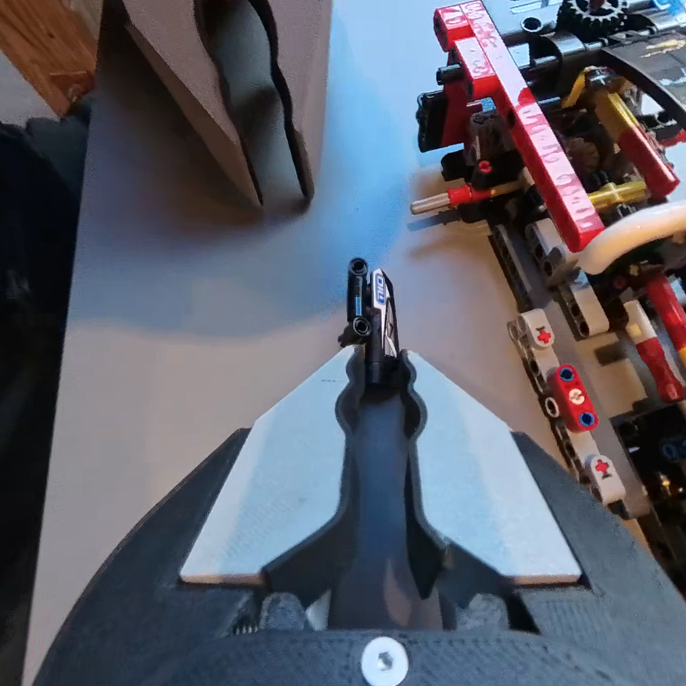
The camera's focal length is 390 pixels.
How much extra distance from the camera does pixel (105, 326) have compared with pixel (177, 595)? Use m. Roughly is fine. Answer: 0.11 metres
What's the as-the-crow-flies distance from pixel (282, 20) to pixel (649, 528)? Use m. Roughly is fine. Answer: 0.22 metres
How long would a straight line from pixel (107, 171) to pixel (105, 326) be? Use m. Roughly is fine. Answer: 0.08 metres
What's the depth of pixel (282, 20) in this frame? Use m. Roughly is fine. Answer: 0.15 metres
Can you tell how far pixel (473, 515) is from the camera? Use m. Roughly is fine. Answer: 0.07 metres
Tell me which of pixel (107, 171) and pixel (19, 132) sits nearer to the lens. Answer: pixel (107, 171)
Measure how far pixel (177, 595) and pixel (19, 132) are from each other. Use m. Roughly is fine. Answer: 0.39 metres
